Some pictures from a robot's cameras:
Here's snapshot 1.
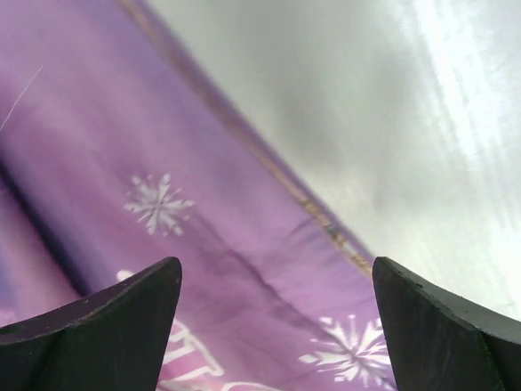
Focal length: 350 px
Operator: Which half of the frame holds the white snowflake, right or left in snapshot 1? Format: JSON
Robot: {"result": "left"}
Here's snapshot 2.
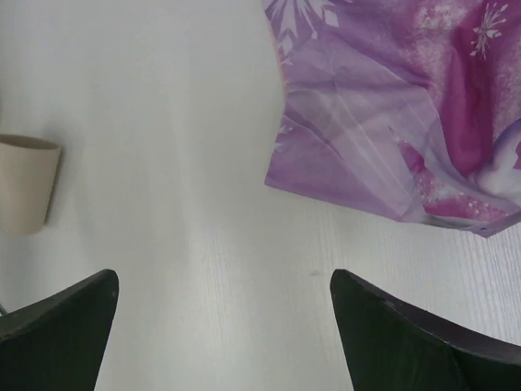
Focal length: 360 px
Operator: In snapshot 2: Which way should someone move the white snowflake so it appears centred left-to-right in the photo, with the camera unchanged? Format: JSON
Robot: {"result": "left"}
